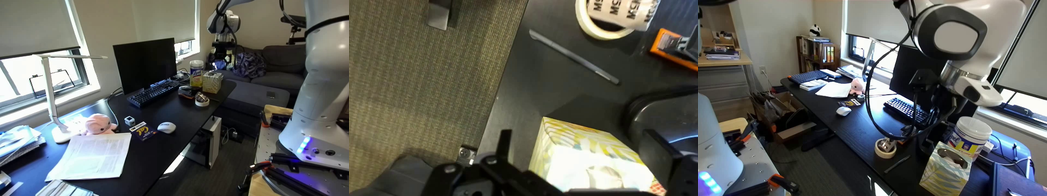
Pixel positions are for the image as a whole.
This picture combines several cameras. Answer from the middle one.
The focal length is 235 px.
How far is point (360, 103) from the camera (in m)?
1.069
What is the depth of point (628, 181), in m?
0.250
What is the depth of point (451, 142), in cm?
113.2
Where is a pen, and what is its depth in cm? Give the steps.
Position in the image: (574, 57)
Opposite edges: (528, 32), (619, 82)
Apparent span = sqrt((619 - 528)^2 + (82 - 32)^2) = 104 px
Real span: about 15.4 cm
Depth = focal length * real span / apparent span = 235 * 15.4 / 104 = 34.8 cm
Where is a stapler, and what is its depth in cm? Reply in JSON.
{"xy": [690, 51], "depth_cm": 28.2}
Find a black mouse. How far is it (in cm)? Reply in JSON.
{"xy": [686, 112], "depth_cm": 33.2}
